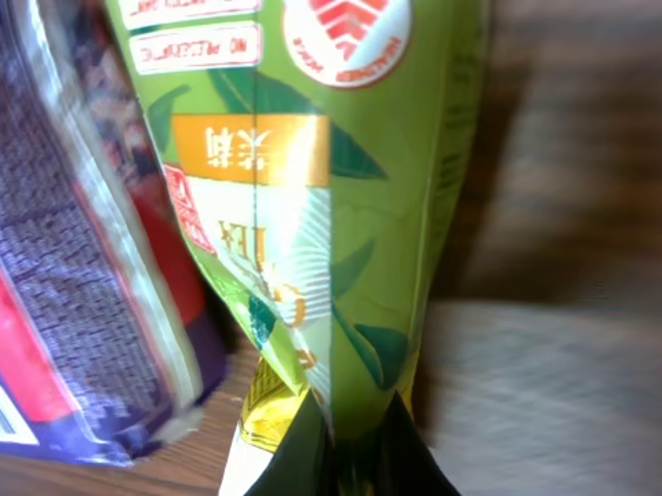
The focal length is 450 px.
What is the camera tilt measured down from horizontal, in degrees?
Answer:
58°
